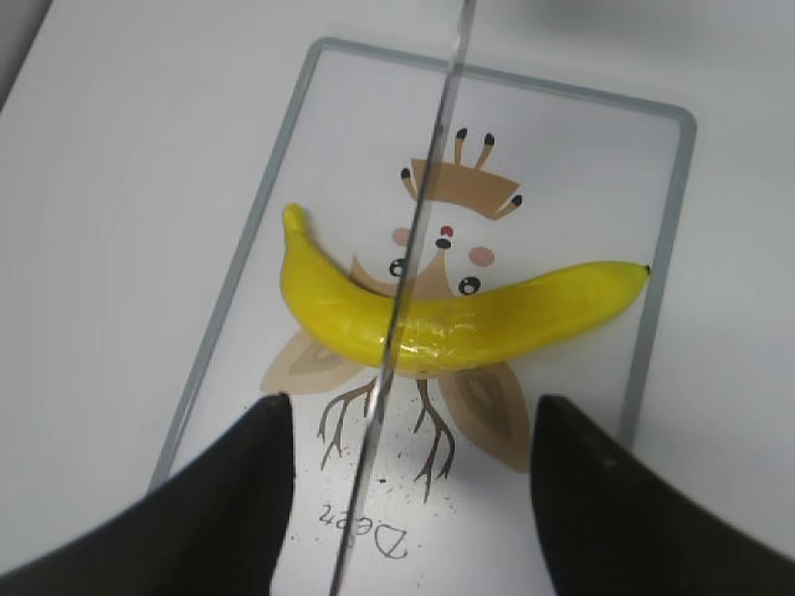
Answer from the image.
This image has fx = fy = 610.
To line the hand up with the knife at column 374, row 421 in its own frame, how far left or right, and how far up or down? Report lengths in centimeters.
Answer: left: 1.7 cm and down: 10.5 cm
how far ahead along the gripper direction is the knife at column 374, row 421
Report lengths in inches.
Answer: around 6.5 in
